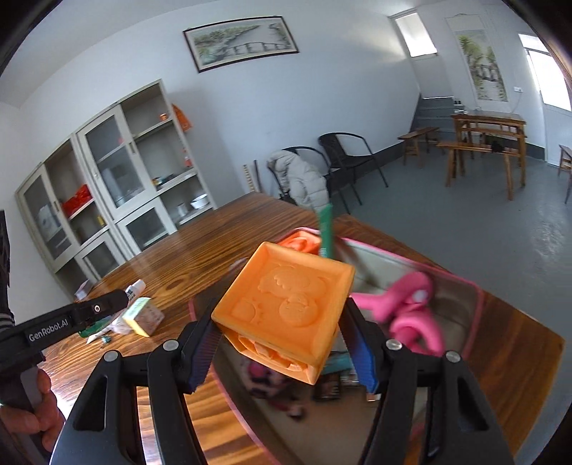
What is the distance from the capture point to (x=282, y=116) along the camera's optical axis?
2044mm

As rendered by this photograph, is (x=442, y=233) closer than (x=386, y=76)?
Yes

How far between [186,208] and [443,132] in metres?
3.908

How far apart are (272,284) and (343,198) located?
2.201 metres

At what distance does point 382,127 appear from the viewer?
2643 millimetres

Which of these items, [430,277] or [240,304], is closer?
[240,304]

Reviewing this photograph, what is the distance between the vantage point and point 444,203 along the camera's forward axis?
61.48 inches

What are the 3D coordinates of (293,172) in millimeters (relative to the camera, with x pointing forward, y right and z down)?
(1846, 108, -625)

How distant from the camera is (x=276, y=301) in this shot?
0.331ft

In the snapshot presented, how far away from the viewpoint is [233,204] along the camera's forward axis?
798 millimetres

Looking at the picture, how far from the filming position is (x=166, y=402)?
0.044 meters

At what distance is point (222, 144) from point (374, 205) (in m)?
1.572

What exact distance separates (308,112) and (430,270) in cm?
249.9

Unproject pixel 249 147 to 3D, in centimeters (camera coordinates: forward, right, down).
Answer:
(201.0, -31.0, -95.9)

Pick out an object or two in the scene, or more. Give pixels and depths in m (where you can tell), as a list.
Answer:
- pink-rimmed container (477, 300)
- orange embossed cube (286, 304): 0.099 m
- pink toy (408, 307): 0.155 m

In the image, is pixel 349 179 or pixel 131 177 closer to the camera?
pixel 131 177

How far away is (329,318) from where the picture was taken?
0.092 m

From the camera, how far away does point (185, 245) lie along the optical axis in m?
0.607
